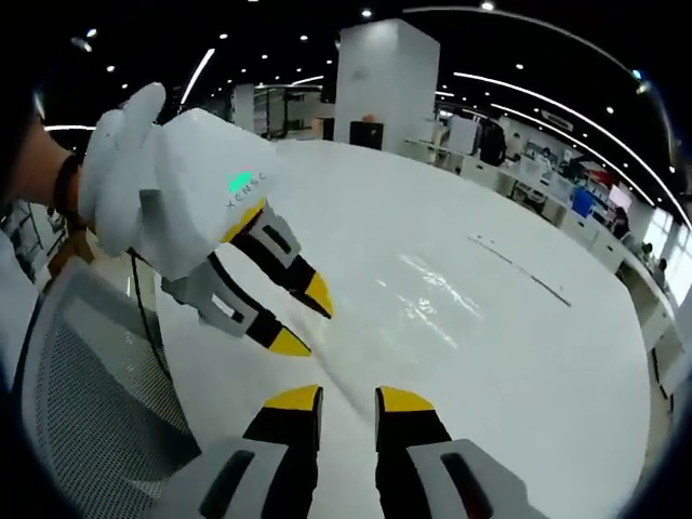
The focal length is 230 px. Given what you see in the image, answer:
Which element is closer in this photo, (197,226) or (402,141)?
(197,226)

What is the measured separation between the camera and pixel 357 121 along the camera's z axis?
2081 millimetres

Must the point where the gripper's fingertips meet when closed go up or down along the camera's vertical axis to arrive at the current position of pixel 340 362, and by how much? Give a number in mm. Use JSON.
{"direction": "down", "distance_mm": 35}

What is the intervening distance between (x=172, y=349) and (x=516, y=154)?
5.96m

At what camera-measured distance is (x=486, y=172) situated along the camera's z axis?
173.8 centimetres

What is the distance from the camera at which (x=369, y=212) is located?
1.642 ft

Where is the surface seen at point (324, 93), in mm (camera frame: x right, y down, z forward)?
(-298, -2463, 2355)

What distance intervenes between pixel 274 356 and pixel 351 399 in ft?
0.30

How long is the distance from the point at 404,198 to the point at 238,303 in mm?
562

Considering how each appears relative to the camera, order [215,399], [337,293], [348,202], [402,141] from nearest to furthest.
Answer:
[215,399]
[337,293]
[348,202]
[402,141]

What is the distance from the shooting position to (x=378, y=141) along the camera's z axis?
7.007ft

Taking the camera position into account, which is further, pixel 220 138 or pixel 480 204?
pixel 480 204

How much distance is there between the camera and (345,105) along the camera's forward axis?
2.17 m

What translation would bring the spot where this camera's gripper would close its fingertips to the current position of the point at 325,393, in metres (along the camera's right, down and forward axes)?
(-0.031, 0.057, 0.070)

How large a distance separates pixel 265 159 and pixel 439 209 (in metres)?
0.57

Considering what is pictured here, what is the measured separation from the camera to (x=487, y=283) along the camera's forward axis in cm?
34.0

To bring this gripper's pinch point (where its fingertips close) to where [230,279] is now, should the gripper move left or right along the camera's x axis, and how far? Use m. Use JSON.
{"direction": "left", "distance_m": 0.089}

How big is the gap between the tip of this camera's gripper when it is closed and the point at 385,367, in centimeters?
10.8

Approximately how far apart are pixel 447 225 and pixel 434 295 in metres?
0.26

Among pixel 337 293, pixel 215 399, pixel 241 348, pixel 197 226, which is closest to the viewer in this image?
pixel 197 226

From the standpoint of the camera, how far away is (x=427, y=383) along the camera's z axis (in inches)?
8.23

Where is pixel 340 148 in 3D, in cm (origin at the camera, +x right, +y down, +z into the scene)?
(-3.9, -71.7, 114.8)

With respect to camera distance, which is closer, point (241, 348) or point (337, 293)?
point (241, 348)

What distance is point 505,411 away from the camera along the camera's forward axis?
17.4cm

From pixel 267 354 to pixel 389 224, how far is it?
1.163 ft

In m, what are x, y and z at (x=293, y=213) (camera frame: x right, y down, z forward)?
(-0.115, -0.134, 0.473)

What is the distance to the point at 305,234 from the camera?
16.16 inches
